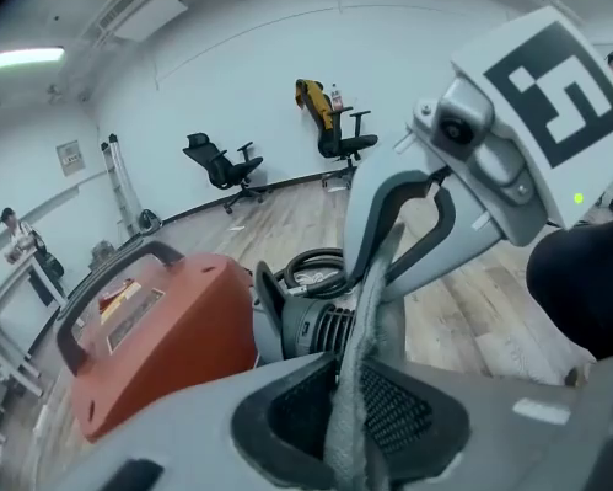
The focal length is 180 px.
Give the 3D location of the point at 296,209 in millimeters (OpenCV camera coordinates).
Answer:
(-89, -315, 1641)

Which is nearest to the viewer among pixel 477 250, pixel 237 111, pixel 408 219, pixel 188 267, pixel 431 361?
pixel 477 250

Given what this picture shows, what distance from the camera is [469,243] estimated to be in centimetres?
8.4

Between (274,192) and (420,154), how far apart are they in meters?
2.576

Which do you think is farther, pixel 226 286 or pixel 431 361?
pixel 431 361

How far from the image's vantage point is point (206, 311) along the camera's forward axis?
0.107 meters

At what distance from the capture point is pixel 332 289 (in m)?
0.620

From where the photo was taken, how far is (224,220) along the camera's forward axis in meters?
2.027

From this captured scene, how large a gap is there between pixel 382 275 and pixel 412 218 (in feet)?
3.629

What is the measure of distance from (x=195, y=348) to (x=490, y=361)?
62.6 centimetres

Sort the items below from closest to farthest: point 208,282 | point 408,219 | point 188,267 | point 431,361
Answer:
1. point 208,282
2. point 188,267
3. point 431,361
4. point 408,219

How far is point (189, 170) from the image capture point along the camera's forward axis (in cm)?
270.9

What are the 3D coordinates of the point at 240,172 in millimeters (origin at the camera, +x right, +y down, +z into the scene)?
(-814, -879, 2190)

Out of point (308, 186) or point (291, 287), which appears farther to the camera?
point (308, 186)

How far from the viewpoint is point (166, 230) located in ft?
9.085

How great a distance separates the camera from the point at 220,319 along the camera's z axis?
113mm

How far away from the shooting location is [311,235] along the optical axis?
1153 mm

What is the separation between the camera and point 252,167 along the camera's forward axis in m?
2.250

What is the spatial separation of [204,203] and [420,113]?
349.0 cm

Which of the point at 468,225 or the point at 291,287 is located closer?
the point at 468,225

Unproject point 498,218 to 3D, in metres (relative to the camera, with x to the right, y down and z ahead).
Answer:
(0.107, -0.019, 0.072)

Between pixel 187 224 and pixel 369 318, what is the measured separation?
3025 mm

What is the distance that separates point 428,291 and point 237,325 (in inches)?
25.85
